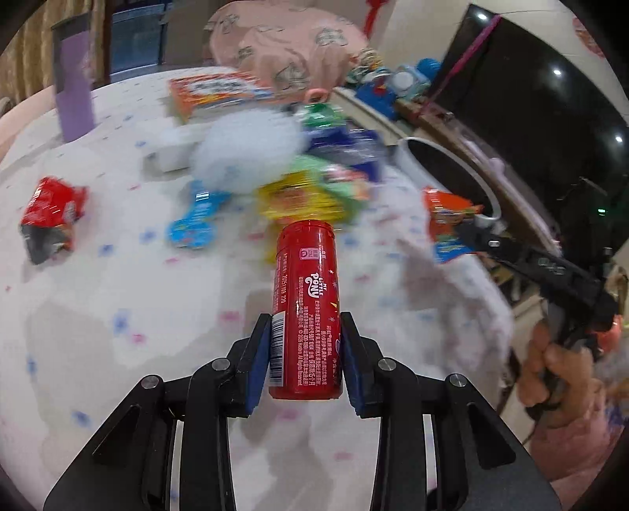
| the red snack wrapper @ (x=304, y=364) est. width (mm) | 31 |
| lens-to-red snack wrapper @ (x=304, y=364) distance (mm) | 93 |
